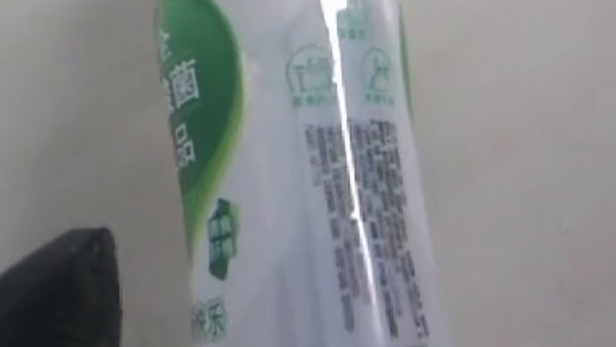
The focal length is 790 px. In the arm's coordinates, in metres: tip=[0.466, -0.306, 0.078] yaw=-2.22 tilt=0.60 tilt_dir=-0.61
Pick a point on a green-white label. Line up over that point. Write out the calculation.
Green-white label: at (312, 183)
Spot straight below the gripper: (400, 288)
Offset right in the image ≈ -0.019 m
Offset up in the image ≈ 0.022 m
Image right, in the arm's axes = (cos(yaw), sin(yaw)) = (cos(-2.22), sin(-2.22)) = (-0.605, -0.797)
Image up, in the arm's axes = (-sin(yaw), cos(yaw)) = (0.797, -0.605)
Move = offset right * image right + offset up * image up = -0.019 * (-0.605, -0.797) + 0.022 * (0.797, -0.605) = (0.029, 0.002) m
New position = tip + move = (0.466, -0.306) + (0.029, 0.002) = (0.495, -0.304) m
Distance to move = sqrt(0.029^2 + 0.002^2) = 0.029 m
Lined up before the move (within 0.02 m)? 0.029 >= 0.02, so no
